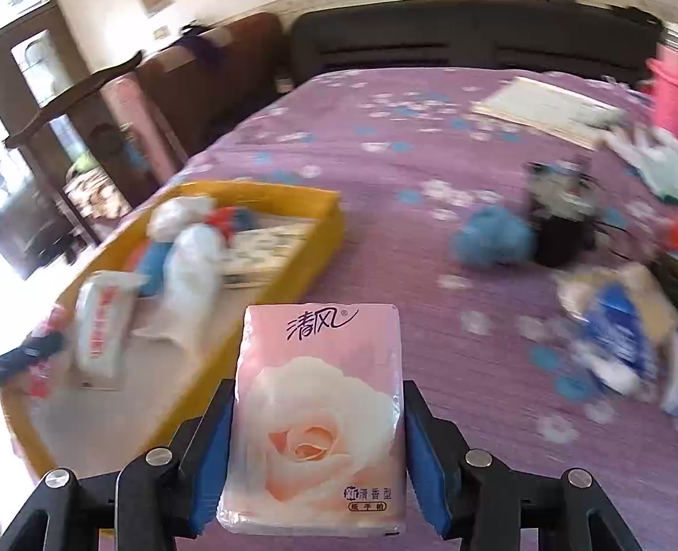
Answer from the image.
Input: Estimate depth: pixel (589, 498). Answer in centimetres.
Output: 5.4 cm
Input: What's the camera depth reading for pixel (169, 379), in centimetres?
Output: 24.2 cm
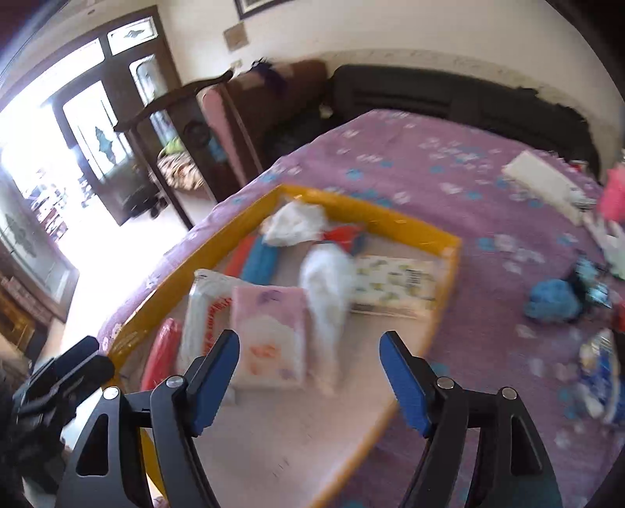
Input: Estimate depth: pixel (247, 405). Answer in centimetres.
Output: 16.8 cm
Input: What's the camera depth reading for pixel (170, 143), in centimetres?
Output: 196.9 cm
